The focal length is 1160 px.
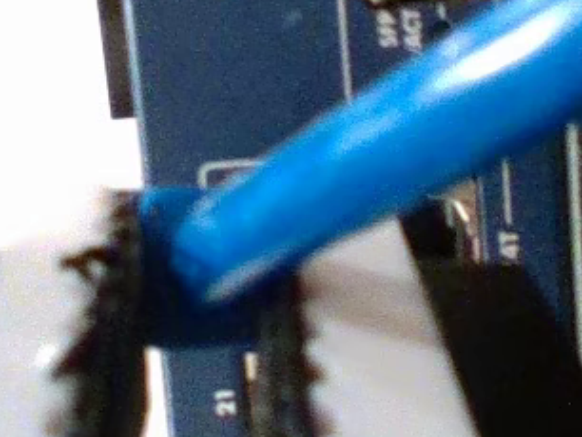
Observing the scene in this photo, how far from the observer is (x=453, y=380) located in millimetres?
75

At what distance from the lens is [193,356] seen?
12.4cm

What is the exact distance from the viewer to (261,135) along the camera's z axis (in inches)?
4.71

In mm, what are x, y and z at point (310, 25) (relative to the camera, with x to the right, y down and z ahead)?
(2, -20, 118)

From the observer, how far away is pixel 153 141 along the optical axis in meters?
0.119

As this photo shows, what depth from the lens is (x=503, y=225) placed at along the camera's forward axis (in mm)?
122

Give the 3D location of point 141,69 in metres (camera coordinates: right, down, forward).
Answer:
(-0.015, -0.015, 0.118)

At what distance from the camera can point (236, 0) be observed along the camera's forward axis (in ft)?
0.384

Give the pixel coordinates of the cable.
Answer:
(468, 82)

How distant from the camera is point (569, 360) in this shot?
0.078 m

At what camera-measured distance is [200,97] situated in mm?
119
